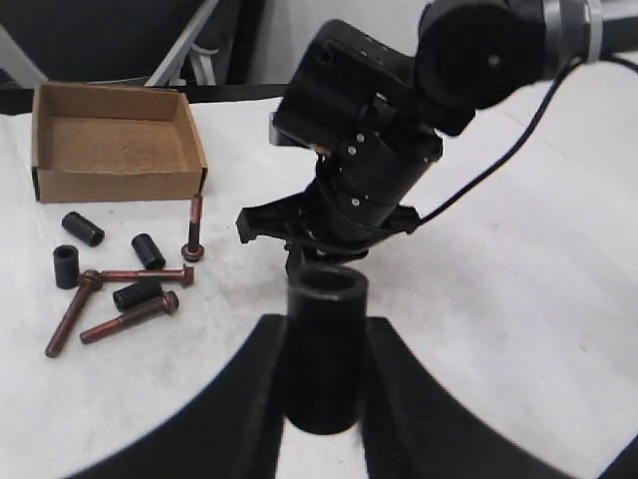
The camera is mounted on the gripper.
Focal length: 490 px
far object the spot at column 538, row 252 vs the black sleeve near column 326, row 291: The spot at column 538, row 252
range the black sleeve near column 326, row 291 to the spot at column 200, row 338: 0.312 m
the spot at column 77, row 52 rearward offset from the spot at column 128, row 115: 0.190 m
the spot at column 200, row 338 camera depth: 0.391 m
direct distance the spot at column 128, row 338–the spot at column 128, row 115: 0.306 m
the spot at column 128, row 338 camera distance: 0.375 m
depth to the spot at column 250, row 272: 0.458 m
d(the spot at column 538, row 252, the spot at column 150, row 230): 0.450 m
